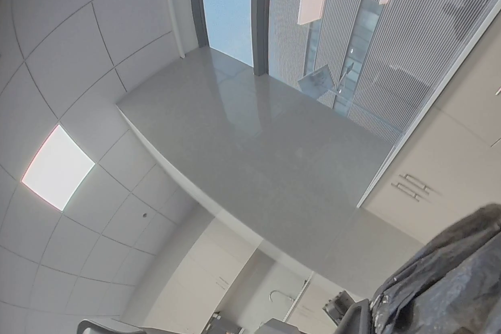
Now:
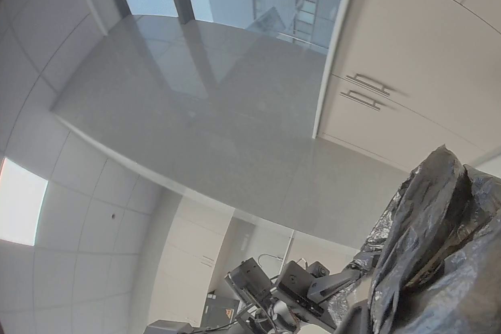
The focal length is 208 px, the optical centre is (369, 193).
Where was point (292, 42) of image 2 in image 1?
[350, 118]
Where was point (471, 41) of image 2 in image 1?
[494, 171]
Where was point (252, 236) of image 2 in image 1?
[268, 271]
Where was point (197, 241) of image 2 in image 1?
[217, 261]
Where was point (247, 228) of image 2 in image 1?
[266, 263]
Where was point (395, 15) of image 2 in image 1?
[445, 146]
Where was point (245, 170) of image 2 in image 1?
[298, 222]
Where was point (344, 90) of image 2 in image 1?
[394, 182]
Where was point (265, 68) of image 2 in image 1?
[325, 137]
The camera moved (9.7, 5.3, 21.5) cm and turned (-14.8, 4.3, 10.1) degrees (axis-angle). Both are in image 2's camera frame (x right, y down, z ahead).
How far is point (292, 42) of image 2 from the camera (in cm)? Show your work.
Same point in image 1: (350, 118)
Lens distortion: too large to triangulate
Estimated depth ≈ 104.9 cm
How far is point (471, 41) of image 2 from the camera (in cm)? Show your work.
Same point in image 1: (494, 171)
Lens distortion: too large to triangulate
Estimated depth ≈ 38.6 cm
